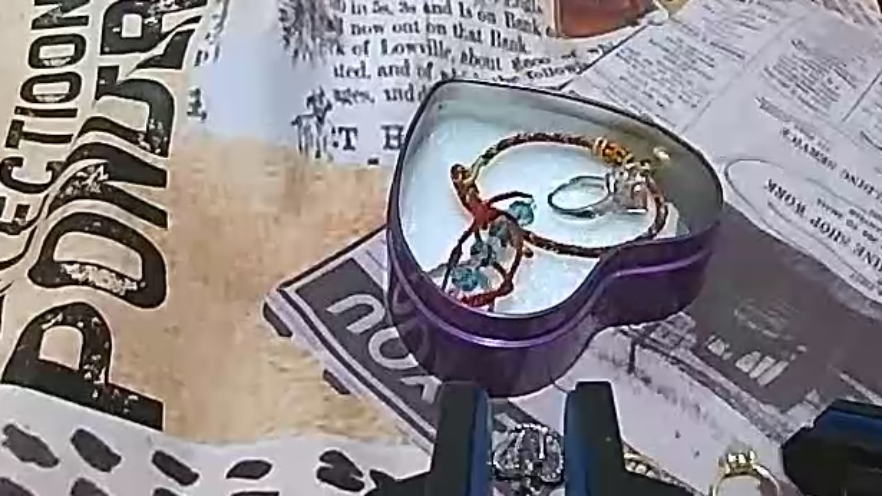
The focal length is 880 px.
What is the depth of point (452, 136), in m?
0.28
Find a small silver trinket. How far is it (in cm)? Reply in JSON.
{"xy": [532, 453], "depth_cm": 22.5}
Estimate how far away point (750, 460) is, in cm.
22.9
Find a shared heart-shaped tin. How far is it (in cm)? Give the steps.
Location: (554, 257)
Edge pixels: (388, 209), (699, 290)
Apparent size = sqrt((699 - 388)**2 + (290 - 209)**2) = 321 px
Actual size ~ 9.6 cm
Depth = focal length * actual size / apparent size = 880 * 9.6 / 321 = 26.3 cm
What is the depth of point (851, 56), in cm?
38.3
